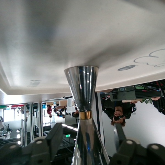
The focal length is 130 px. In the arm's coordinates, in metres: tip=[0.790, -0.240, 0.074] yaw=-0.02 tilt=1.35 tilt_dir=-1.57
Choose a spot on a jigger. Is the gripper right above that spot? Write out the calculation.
Jigger: pixel (82, 103)
Where the gripper would land: (82, 72)
Offset right in the picture ≈ -0.001 m
Offset up in the picture ≈ 0.019 m, after correcting for the viewing angle (in raw pixels, the point is below the landing spot)
Picture right, in the arm's axes = (cos(yaw), sin(yaw)) = (cos(-0.02), sin(-0.02)) = (1.000, -0.020)
Picture up, in the arm's axes = (-sin(yaw), cos(yaw)) = (0.020, 1.000)
Move = offset right × picture right + offset up × picture up = -0.001 × (1.000, -0.020) + 0.019 × (0.020, 1.000) = (-0.001, 0.019) m
New position = tip + move = (0.790, -0.240) + (-0.001, 0.019) = (0.789, -0.221) m
Distance to move = √((-0.001)² + 0.019²) = 0.019 m
Lined up (within 0.02 m)? 0.019 < 0.02, so yes
